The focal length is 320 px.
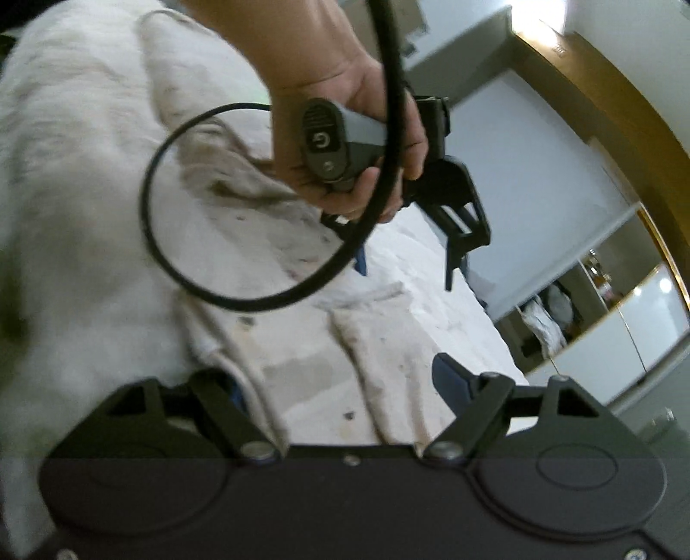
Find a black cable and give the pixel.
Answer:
(174, 273)

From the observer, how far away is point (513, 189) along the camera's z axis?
2.281 m

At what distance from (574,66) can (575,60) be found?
76 millimetres

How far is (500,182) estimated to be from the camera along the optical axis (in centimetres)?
232.8

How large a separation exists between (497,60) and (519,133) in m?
0.721

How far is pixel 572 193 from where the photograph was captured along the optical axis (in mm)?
2087

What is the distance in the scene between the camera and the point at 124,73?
212 millimetres

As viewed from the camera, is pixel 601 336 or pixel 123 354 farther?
pixel 601 336

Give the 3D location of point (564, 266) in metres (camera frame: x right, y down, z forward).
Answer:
(1.464, -0.150, 1.911)

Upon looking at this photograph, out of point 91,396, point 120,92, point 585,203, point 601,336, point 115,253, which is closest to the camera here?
point 91,396

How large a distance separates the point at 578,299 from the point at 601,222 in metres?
0.682

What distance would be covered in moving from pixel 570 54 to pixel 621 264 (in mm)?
1730

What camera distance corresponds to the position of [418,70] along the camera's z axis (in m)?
1.919

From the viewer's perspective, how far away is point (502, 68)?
2242 mm

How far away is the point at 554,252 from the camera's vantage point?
211.2 centimetres

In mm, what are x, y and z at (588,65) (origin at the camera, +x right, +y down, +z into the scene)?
(1850, -1766, 1569)

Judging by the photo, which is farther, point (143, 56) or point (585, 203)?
point (585, 203)

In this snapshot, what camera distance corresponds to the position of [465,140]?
2.465 metres
